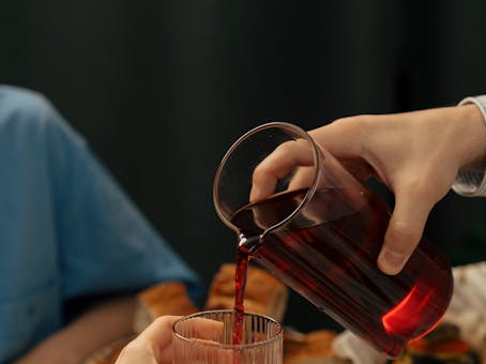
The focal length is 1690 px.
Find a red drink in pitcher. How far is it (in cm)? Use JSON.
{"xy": [327, 236], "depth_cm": 106.1}
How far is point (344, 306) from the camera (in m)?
1.095
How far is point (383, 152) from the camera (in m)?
1.164
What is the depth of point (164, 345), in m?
1.066
